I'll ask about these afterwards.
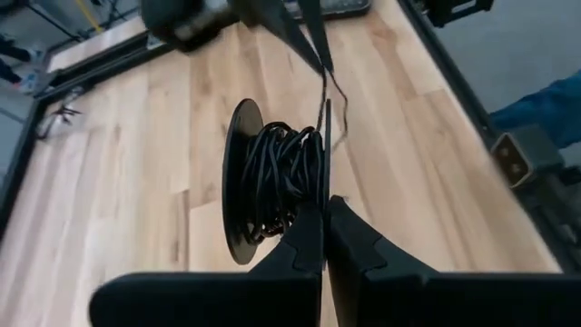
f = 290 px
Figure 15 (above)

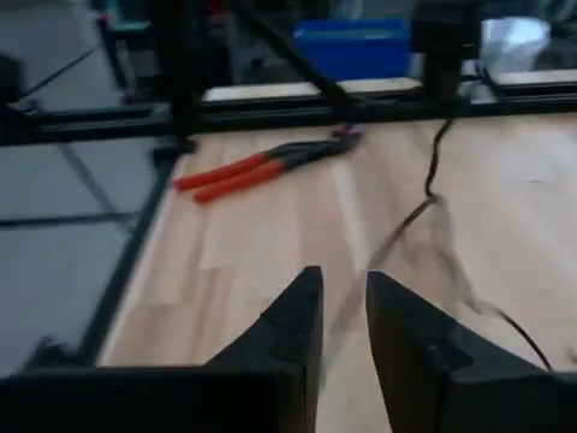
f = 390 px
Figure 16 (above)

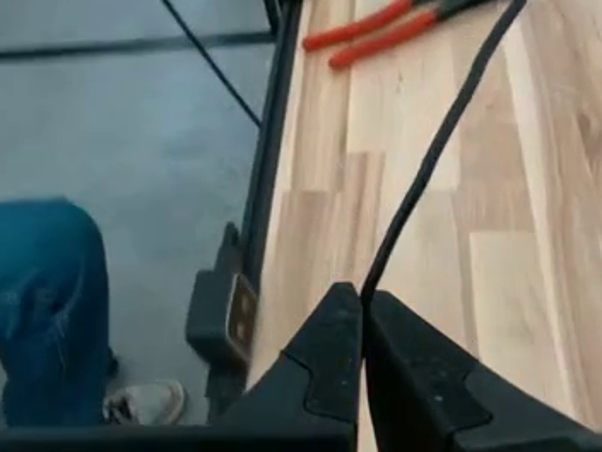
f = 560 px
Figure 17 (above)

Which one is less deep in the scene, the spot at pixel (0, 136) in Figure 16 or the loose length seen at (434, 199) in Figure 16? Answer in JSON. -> {"estimate": "loose length seen at (434, 199) in Figure 16"}
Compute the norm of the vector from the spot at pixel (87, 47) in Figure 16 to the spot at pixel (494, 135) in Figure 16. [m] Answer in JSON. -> {"estimate_m": 4.397}
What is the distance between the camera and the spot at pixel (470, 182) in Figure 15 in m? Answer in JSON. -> {"estimate_m": 0.300}
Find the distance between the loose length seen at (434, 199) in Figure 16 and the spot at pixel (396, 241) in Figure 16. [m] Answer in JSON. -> {"estimate_m": 0.081}
